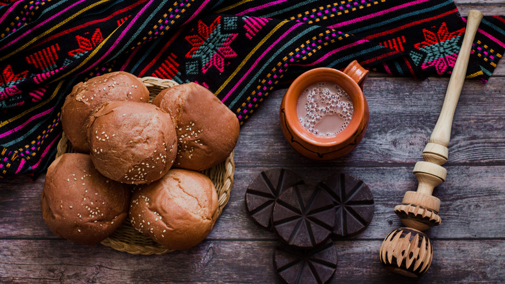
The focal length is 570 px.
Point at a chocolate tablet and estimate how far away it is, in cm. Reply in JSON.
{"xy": [303, 216], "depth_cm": 70.9}
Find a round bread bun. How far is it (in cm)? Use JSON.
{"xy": [82, 200], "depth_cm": 65.1}
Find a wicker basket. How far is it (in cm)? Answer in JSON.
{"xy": [125, 230], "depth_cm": 71.6}
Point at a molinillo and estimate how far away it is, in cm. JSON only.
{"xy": [428, 175], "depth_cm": 69.6}
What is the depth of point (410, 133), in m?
0.751
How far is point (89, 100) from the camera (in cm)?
66.3
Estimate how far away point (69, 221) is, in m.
0.652
